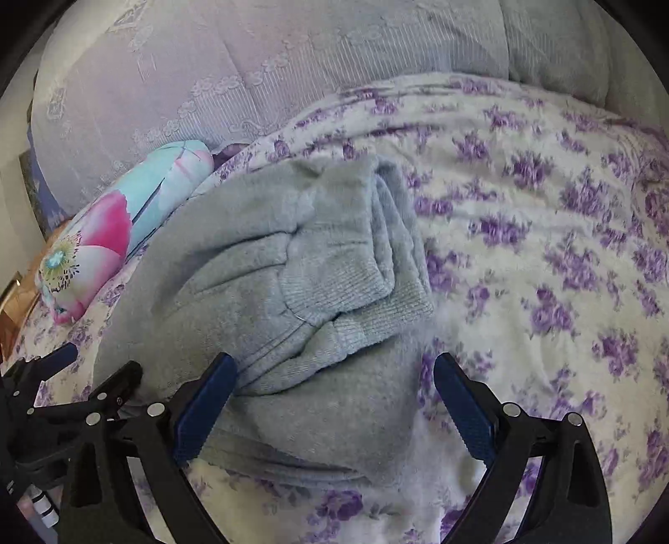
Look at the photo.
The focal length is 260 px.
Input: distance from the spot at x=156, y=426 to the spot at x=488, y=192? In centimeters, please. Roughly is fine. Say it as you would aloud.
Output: Thirty-two centimetres
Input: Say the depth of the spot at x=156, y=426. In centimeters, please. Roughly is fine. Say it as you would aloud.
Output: Five centimetres
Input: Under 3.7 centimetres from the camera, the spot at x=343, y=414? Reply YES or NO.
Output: NO
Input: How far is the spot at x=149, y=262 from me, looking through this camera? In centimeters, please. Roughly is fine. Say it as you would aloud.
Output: Seventeen centimetres
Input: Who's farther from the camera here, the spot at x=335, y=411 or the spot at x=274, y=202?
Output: The spot at x=274, y=202
